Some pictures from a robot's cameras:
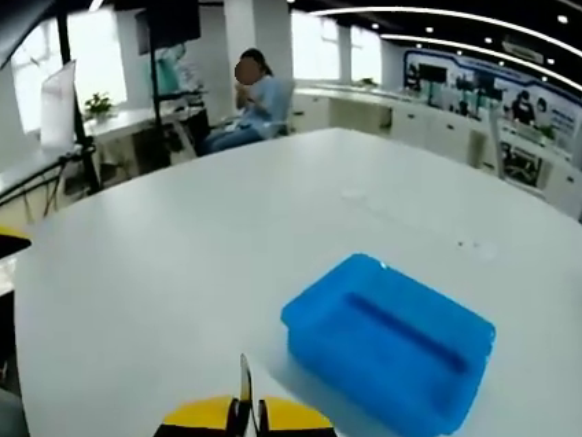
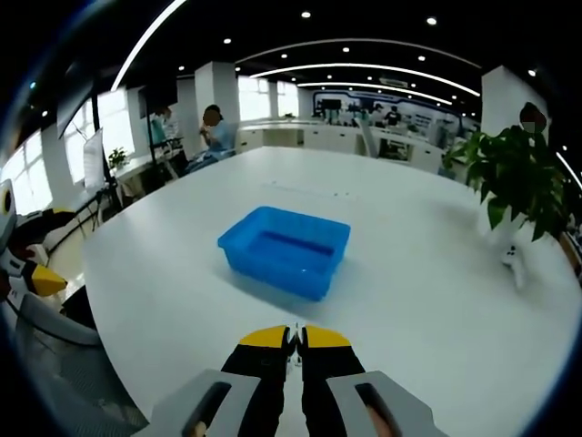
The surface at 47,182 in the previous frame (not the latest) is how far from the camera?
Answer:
Its depth is about 285 centimetres.
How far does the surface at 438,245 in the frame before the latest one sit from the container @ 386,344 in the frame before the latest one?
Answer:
About 23 centimetres, straight-line.
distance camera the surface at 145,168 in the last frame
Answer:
The surface at 145,168 in the last frame sits about 152 centimetres away.
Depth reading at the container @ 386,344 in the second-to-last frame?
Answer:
Its depth is about 25 centimetres.
